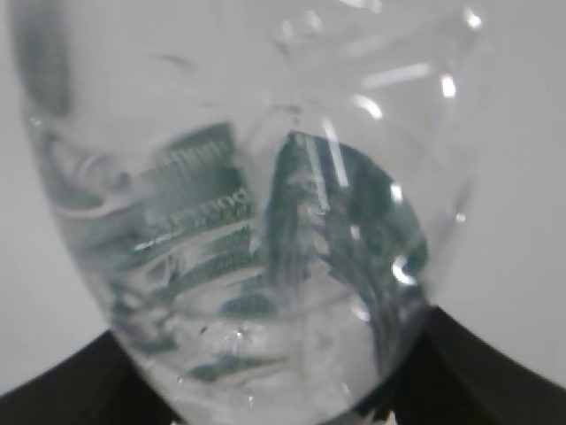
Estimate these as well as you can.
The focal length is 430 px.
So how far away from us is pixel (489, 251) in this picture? 12.1 inches
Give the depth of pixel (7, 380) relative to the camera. 10.4 inches
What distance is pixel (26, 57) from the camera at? 11.9 inches
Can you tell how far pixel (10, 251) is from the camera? 11.0 inches
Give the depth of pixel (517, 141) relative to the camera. 12.1 inches
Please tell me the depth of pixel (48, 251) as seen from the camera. 12.5 inches
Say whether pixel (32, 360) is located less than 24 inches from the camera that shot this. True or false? true
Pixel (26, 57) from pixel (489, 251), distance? 13.8 inches
